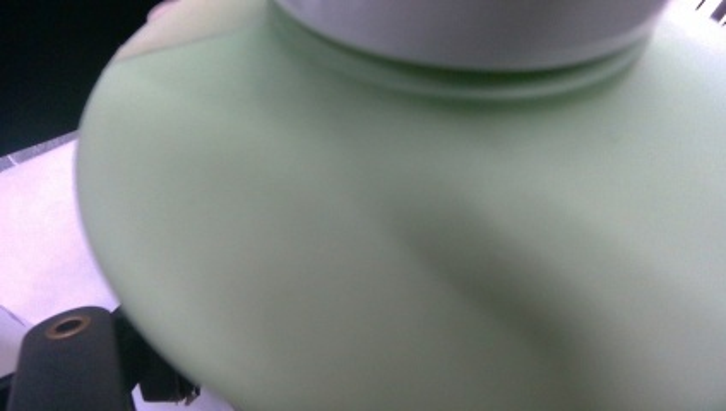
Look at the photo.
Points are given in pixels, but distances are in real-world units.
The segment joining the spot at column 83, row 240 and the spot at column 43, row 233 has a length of 3.3 cm.
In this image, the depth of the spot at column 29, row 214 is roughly 30.7 cm.
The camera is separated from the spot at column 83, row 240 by 29.5 cm.
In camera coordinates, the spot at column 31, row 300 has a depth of 26.2 cm.
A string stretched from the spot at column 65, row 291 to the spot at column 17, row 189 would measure 12.7 cm.
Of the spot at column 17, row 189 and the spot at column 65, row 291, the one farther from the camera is the spot at column 17, row 189.
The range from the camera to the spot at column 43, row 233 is 29.6 cm.
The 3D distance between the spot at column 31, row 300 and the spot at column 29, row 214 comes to 8.5 cm.
